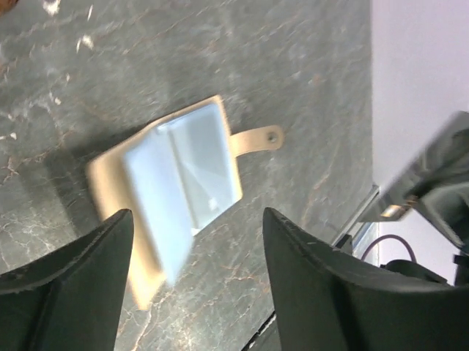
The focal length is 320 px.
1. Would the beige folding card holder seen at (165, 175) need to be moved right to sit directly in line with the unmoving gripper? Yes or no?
Yes
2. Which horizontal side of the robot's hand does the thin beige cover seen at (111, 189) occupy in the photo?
Left
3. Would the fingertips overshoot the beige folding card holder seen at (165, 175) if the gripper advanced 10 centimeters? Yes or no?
Yes
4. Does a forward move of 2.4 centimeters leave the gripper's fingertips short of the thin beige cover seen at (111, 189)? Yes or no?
Yes
